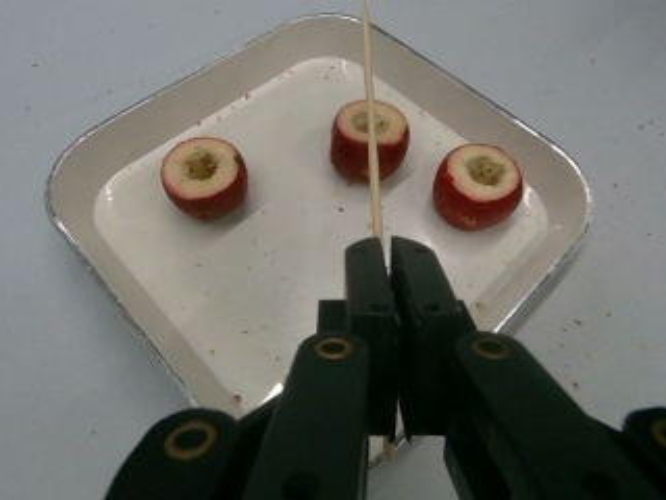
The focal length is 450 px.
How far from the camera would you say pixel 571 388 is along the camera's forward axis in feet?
0.47

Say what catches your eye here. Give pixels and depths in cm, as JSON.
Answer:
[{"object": "thin wooden skewer", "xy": [371, 157], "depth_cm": 15.2}, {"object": "white square tray", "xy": [294, 244], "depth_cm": 16.2}]

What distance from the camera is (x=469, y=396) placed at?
6.4 centimetres

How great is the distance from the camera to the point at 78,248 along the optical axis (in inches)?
5.55

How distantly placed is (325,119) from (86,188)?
0.10 m

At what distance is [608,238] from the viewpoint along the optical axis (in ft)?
0.56

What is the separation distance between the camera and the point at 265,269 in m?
0.16

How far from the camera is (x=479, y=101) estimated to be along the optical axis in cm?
17.8

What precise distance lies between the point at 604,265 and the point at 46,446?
19.3 centimetres

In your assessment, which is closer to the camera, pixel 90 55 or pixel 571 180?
pixel 571 180

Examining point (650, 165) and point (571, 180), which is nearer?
point (571, 180)

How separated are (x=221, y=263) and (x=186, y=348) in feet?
0.10

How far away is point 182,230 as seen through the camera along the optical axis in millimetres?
164

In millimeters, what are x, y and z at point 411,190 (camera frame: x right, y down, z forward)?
(30, -23, 174)

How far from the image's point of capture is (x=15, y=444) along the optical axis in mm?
132

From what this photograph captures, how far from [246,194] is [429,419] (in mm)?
119

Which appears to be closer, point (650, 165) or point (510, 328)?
point (510, 328)

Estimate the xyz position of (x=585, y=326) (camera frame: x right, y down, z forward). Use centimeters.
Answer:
(8.6, 2.6, 15.2)
